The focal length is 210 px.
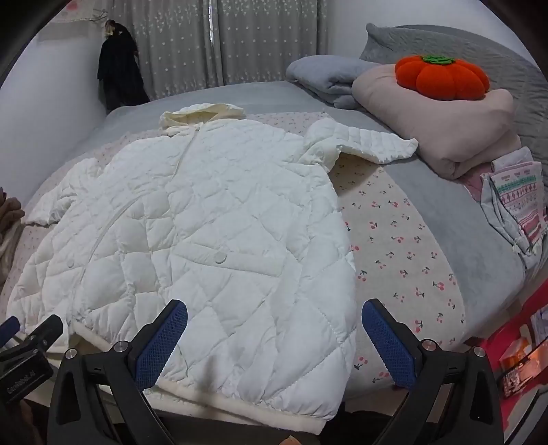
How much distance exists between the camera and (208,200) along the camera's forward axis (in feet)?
0.92

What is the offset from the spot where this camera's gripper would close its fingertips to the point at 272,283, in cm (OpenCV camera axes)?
(-0.4, 0.3, 6.8)

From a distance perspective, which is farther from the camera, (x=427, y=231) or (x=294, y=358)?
(x=427, y=231)

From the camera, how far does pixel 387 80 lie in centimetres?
51.9

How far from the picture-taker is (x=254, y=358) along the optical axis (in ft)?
0.42

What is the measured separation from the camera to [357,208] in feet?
0.97

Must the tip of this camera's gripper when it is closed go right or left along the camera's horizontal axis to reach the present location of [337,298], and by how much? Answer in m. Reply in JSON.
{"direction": "right", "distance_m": 0.040}

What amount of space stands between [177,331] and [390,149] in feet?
1.90

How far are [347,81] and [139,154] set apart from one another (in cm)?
85.8

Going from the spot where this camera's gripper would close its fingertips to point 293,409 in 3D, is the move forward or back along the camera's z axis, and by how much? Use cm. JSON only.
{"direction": "back", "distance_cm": 4.5}

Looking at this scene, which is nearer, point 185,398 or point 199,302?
point 185,398

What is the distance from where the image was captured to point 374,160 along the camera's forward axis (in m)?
0.39

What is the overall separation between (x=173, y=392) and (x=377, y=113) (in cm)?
87.0

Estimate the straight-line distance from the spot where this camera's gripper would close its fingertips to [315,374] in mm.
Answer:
52

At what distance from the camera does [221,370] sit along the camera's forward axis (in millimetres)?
137

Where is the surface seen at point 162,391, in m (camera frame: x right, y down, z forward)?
(-0.104, 0.138, 0.138)

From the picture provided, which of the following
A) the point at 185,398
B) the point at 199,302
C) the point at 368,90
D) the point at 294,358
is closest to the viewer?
the point at 294,358

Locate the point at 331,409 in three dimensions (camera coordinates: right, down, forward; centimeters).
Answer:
(3.0, 8.9, 8.3)

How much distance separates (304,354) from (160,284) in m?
0.17

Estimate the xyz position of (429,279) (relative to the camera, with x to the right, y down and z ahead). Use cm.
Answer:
(19.2, 4.8, 21.1)

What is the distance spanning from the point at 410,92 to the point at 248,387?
2.590 feet

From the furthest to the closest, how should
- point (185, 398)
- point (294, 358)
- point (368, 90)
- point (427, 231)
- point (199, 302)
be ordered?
point (368, 90) > point (427, 231) > point (199, 302) > point (185, 398) > point (294, 358)

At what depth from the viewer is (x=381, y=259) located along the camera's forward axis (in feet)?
0.77

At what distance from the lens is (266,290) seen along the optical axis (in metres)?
0.19

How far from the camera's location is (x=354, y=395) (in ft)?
0.47

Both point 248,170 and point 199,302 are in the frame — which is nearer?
point 199,302

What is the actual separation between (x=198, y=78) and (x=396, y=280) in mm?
2671
